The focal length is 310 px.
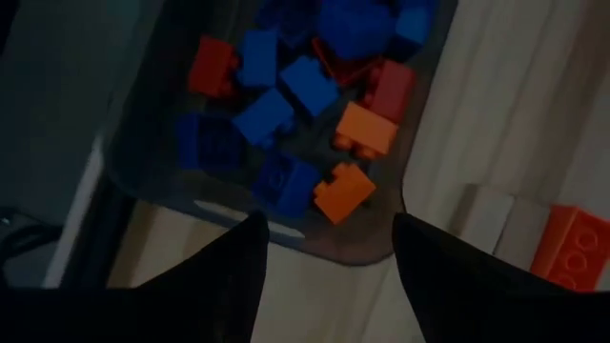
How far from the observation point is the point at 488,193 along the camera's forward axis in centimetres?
20.7

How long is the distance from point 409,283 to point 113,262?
203 mm

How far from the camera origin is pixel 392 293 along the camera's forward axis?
0.21 m

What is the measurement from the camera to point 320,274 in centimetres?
20.9

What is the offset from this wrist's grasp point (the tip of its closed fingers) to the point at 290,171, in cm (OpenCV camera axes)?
(-2.0, -2.1, 6.3)

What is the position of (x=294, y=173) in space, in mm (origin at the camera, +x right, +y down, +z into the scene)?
(-7, 0, 170)

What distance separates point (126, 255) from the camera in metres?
0.21

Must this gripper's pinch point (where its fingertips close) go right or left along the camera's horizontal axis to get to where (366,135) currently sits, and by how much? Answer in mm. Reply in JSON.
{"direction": "right", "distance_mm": 23}

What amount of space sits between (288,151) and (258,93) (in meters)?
0.04

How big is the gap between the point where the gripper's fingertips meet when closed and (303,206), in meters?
0.07

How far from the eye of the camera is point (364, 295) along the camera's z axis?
8.22 inches

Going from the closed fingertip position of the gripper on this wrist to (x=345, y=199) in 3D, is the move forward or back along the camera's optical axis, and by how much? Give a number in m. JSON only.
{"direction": "forward", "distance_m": 0.065}

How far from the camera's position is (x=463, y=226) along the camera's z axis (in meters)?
0.21

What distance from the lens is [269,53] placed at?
0.17 metres

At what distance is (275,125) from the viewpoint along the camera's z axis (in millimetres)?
172

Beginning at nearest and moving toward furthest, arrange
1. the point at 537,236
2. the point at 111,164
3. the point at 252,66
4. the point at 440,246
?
the point at 440,246, the point at 111,164, the point at 252,66, the point at 537,236

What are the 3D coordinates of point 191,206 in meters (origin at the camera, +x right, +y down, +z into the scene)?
(-0.053, 0.015, 0.141)

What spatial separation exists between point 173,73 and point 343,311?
0.18 metres

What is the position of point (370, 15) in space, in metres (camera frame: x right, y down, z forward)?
(0.034, -0.087, 0.167)

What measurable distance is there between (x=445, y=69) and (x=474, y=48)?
0.02 meters

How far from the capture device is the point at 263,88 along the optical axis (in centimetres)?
17.4

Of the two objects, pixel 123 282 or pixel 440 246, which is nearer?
pixel 440 246

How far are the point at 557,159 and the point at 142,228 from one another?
287 millimetres

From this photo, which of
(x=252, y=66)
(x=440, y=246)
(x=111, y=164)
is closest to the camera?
(x=440, y=246)

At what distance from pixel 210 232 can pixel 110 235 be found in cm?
6.4

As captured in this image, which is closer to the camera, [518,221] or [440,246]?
[440,246]

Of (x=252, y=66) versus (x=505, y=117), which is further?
(x=505, y=117)
